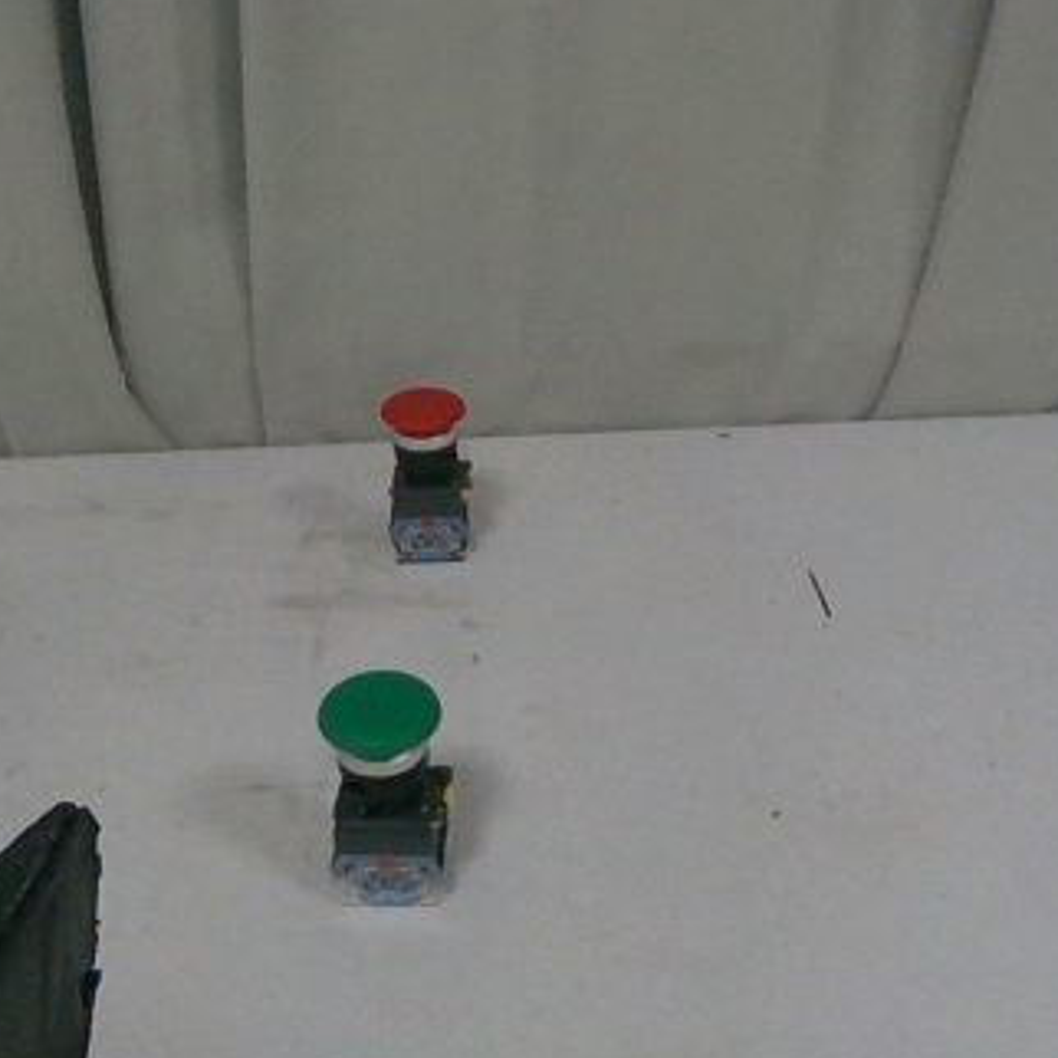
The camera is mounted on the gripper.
Say whether the round cap at (382, 714) appears up or down from the red-capped button in the image.
Answer:
down
With an aperture of 3 in, is the gripper wide enough for the round cap at (382, 714)? Answer yes or no.
Answer:
Yes
